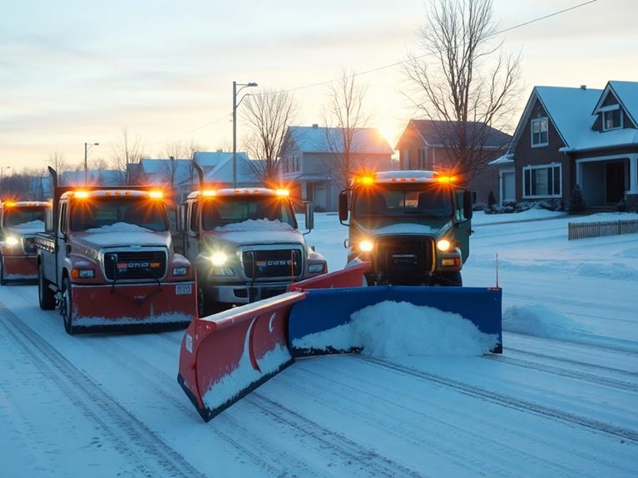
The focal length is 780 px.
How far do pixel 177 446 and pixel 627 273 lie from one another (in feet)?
49.7

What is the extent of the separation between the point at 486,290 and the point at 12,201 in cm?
1707

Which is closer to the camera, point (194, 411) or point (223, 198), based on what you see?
point (194, 411)

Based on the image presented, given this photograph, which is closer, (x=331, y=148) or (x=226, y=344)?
(x=226, y=344)

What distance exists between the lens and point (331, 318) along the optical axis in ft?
33.2

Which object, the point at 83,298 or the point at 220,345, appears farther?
the point at 83,298

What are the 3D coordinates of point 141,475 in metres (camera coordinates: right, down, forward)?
(-1.30, 1.73, 5.66)

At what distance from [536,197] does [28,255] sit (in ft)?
111

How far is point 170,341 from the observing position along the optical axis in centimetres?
1137

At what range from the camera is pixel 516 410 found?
7310mm

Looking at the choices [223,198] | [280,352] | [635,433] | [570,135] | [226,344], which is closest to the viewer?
[635,433]

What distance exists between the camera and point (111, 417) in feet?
23.6

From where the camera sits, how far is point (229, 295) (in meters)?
12.4

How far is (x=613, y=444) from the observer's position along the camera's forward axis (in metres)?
6.25

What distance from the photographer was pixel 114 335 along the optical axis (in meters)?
12.0

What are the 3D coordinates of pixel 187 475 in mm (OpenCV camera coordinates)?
(-961, 1727, 5668)

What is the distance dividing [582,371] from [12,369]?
6712 millimetres

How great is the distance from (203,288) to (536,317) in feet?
17.4

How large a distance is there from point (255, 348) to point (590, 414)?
3.49 metres

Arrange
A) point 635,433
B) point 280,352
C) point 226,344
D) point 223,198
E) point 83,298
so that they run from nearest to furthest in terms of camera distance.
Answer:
point 635,433, point 226,344, point 280,352, point 83,298, point 223,198

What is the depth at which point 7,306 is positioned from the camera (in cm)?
1561

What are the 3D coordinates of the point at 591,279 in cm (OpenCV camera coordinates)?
(645, 97, 1880)

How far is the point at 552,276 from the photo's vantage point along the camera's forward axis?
1980 cm
